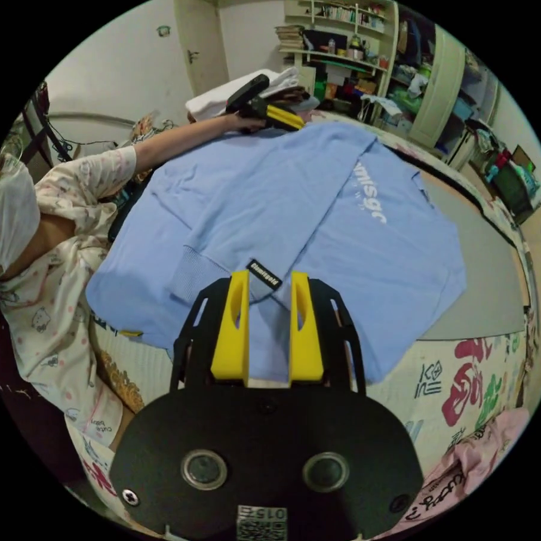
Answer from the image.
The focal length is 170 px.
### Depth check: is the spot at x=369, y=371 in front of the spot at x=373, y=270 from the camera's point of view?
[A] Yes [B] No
[A]

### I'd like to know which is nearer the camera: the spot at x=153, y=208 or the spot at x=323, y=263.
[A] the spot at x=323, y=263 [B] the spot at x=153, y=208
[A]

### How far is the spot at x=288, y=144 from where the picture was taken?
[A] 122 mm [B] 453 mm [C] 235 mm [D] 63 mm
[B]

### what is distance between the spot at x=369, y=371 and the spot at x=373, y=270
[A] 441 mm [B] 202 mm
[B]

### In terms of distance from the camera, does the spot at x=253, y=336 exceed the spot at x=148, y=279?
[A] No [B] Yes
[A]

